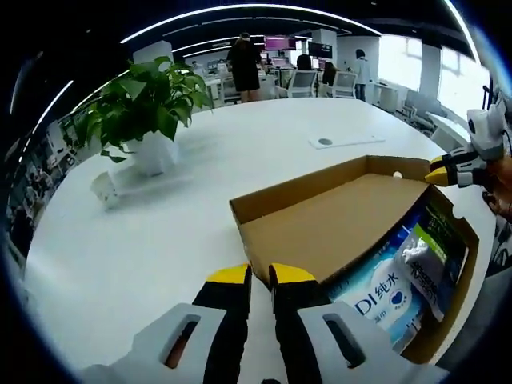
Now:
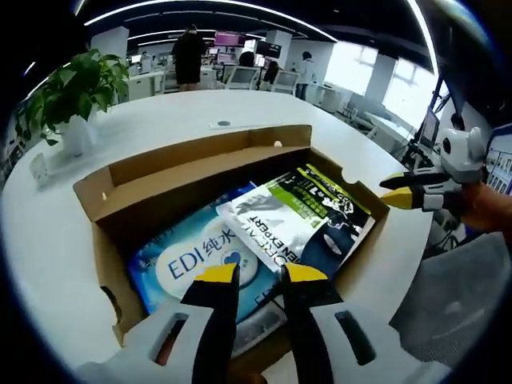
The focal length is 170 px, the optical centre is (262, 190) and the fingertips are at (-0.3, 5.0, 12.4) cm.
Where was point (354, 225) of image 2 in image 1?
[460, 257]
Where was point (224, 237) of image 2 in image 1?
[390, 280]
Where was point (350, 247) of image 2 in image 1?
[458, 275]
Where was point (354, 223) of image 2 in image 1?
[460, 256]
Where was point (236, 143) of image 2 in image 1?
[356, 171]
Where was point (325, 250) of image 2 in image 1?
[449, 281]
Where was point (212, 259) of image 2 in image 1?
[383, 301]
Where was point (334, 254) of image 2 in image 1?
[451, 283]
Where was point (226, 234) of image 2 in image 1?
[391, 277]
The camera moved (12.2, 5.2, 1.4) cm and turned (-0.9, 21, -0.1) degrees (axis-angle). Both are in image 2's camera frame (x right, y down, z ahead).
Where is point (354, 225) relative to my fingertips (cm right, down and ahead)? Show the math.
In image 1: (460, 257)
Lens distortion: too large to triangulate
Depth ~ 17.0 cm
Right of the camera ~ 10.6 cm
Down from the camera ~ 4.0 cm
Offset = (right, down, depth) - fingertips = (10.6, 4.0, 17.0) - (-0.3, 5.0, 12.4) = (10.9, -1.0, 4.6) cm
Between the fingers? no
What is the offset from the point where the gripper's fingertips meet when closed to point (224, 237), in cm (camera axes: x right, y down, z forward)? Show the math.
In image 1: (390, 280)
Lens distortion: too large to triangulate
Depth ~ 15.4 cm
Right of the camera ~ -3.6 cm
Down from the camera ~ 4.4 cm
Offset = (right, down, depth) - fingertips = (-3.6, 4.4, 15.4) - (-0.3, 5.0, 12.4) = (-3.3, -0.6, 3.0) cm
Between the fingers? no
